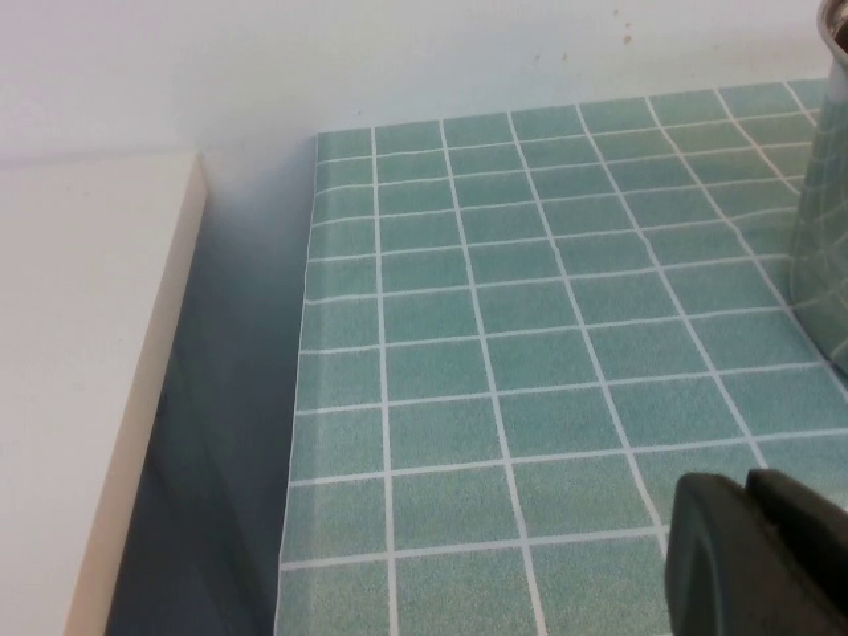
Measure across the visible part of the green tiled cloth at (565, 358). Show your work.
Real span ≈ 24.5 cm
Endpoints: (301, 358), (820, 358)
Span in pixels = 820 - 301 = 519 px
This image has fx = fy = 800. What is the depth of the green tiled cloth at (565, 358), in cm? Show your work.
Depth = focal length * real span / span in pixels = 800 * 24.5 / 519 = 37.8 cm
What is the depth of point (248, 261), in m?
0.670
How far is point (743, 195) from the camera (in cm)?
48.7
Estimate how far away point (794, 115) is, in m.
0.555
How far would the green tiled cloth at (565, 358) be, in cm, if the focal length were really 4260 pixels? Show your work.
Depth = focal length * real span / span in pixels = 4260 * 24.5 / 519 = 201.1 cm
